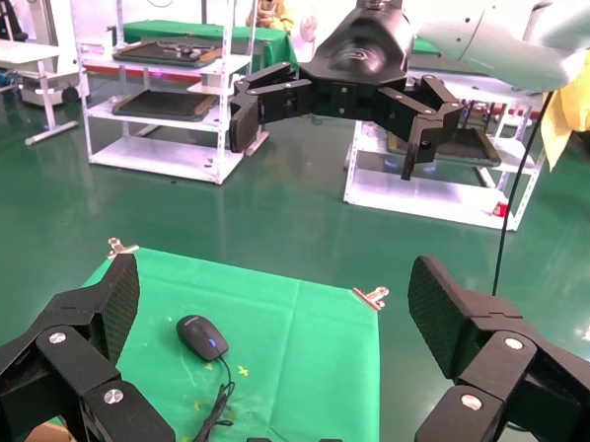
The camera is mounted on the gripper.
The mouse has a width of 6 cm.
